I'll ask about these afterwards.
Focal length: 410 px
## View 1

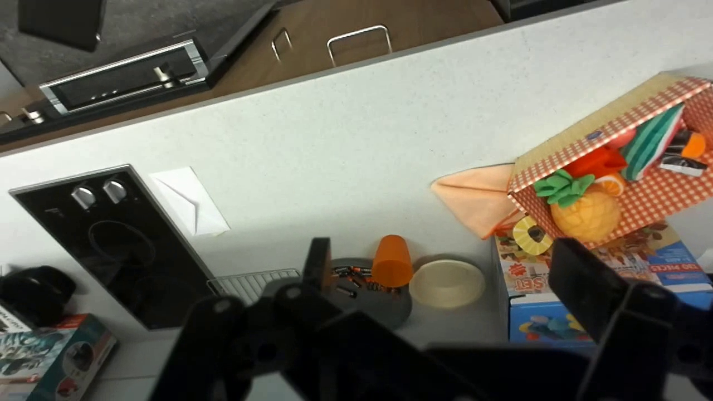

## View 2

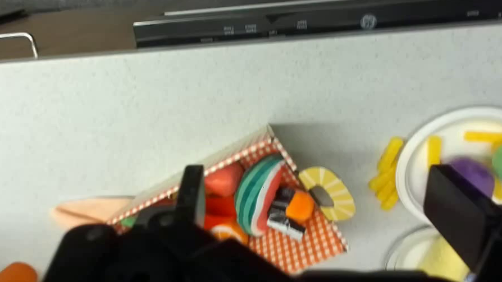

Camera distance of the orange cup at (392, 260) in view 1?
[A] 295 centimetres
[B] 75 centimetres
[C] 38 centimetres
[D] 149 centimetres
B
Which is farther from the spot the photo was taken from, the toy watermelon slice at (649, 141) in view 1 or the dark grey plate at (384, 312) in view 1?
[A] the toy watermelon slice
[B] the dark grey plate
B
